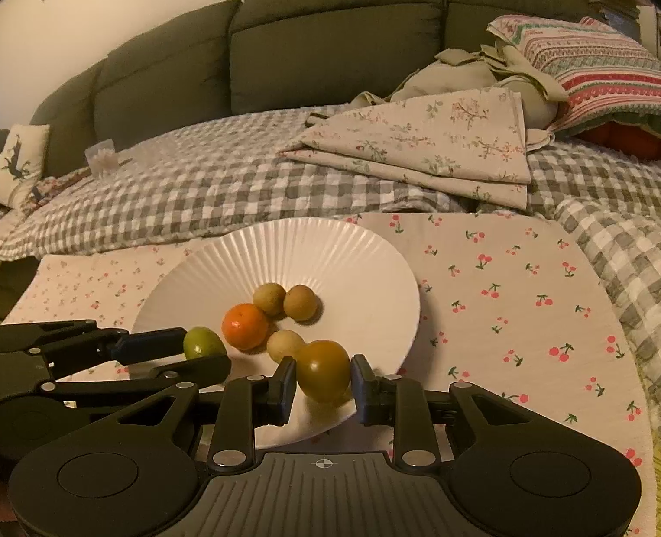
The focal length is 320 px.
- Give me the direct distance from pixel (375, 264) to pixel (413, 212).
a) 16.0 cm
b) 9.7 cm
- b
- Give me the range from the camera to the white plate near (367, 263).
a) 5.2 cm
b) 11.3 cm
c) 24.8 cm
- c
- Tell which is farther away: pixel (162, 351) or the olive-yellow fruit near (323, 369).
a) the olive-yellow fruit near (323, 369)
b) pixel (162, 351)
- b
